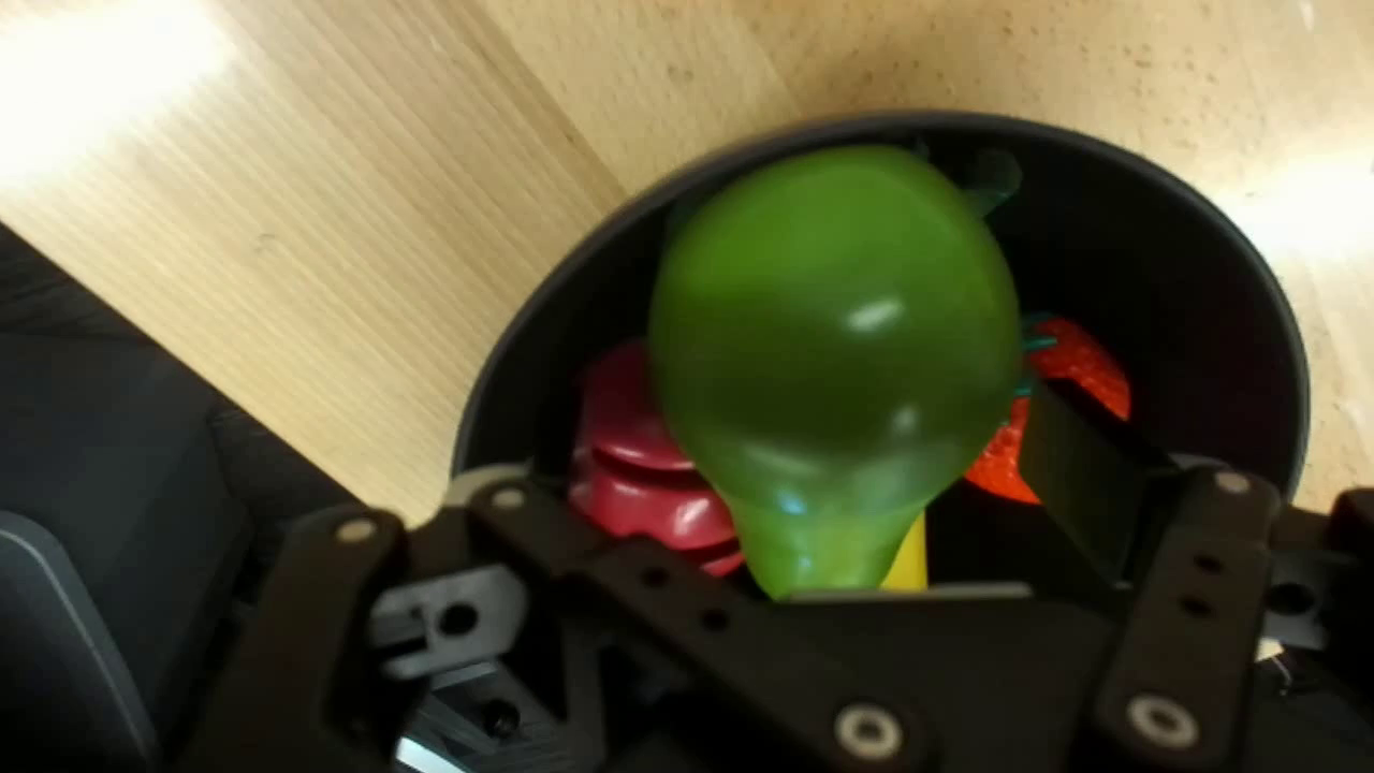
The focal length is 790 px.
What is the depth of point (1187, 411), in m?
0.171
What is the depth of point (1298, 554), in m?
0.107
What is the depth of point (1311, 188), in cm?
19.3
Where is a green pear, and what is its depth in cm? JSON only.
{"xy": [837, 311], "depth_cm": 11.7}
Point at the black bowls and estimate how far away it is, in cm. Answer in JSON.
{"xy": [1213, 323], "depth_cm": 14.9}
